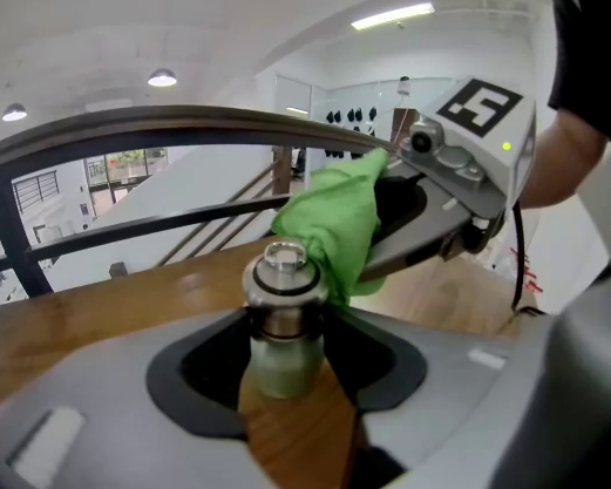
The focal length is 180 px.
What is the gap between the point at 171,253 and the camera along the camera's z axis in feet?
5.10

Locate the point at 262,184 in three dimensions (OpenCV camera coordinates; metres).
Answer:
(-0.545, -0.760, 2.106)

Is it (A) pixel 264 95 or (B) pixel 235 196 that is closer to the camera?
(B) pixel 235 196

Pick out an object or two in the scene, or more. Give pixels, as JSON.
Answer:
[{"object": "cloth", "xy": [333, 224]}, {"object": "drink container", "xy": [282, 331]}]

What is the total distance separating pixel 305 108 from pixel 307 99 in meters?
0.22

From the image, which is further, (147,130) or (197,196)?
(197,196)

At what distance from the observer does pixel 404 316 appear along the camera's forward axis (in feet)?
0.82

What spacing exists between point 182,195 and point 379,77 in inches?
149.85

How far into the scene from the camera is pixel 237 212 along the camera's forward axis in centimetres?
41.5

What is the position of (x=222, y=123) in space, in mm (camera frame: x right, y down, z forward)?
(-159, -235, 272)

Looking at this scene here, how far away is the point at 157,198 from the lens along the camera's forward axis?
1.34 metres

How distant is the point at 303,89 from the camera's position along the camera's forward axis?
288.9 centimetres

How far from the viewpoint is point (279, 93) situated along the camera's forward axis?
2637 mm

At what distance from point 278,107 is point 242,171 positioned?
2.05m

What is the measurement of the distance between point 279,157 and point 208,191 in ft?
3.19

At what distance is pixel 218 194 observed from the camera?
1768mm

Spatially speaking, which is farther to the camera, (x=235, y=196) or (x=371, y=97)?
(x=371, y=97)

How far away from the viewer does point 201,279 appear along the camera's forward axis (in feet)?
0.83
